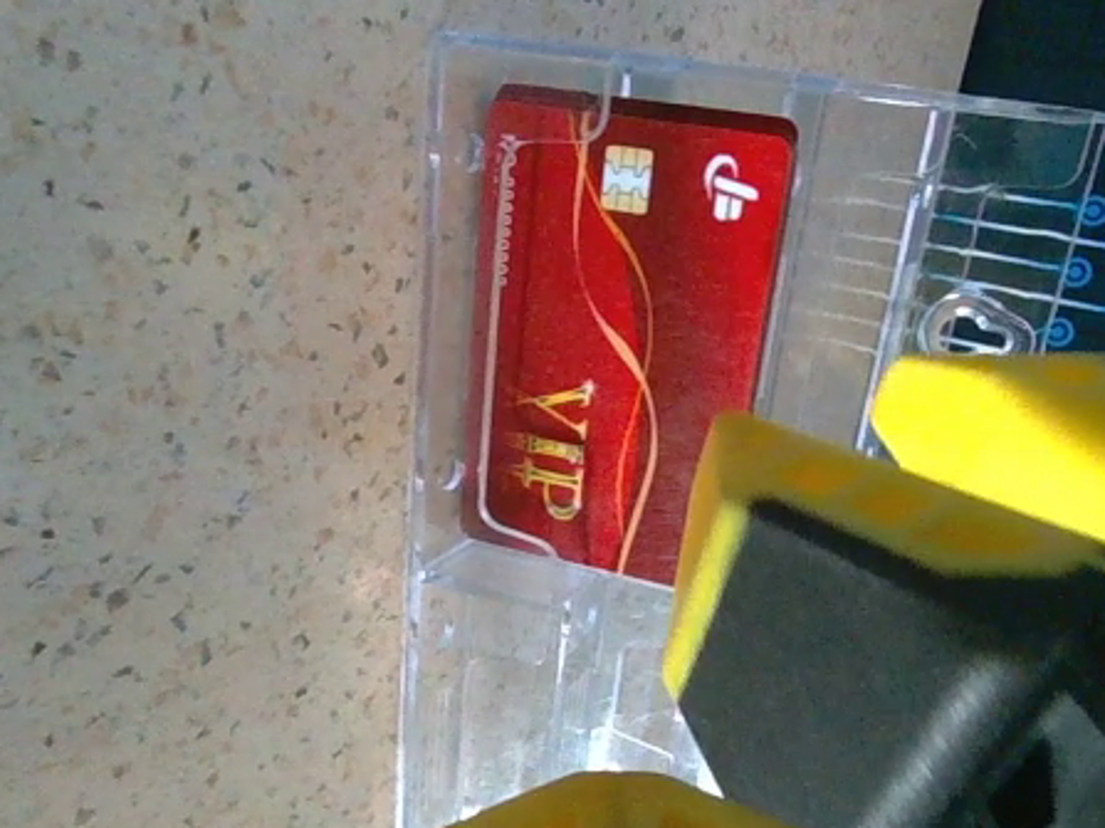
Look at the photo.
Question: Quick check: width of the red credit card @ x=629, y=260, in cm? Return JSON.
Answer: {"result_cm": 5.4}

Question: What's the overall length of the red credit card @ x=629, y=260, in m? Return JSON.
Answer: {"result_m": 0.088}

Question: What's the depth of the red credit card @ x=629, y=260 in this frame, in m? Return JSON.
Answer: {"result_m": 0.173}

